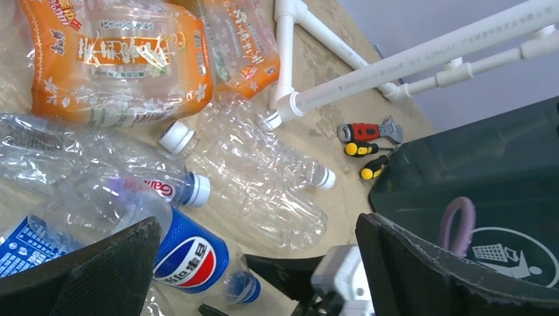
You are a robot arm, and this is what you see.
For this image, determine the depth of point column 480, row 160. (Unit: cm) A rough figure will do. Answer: Roughly 50 centimeters.
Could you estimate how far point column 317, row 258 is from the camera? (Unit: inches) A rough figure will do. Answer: 12 inches.
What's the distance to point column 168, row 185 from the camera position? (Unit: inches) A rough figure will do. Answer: I'd estimate 12 inches.
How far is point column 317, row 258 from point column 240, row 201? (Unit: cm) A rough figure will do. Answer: Just about 12 centimeters.
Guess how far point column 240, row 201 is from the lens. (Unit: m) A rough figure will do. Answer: Depth: 0.39 meters.
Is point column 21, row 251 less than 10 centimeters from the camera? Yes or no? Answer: No.
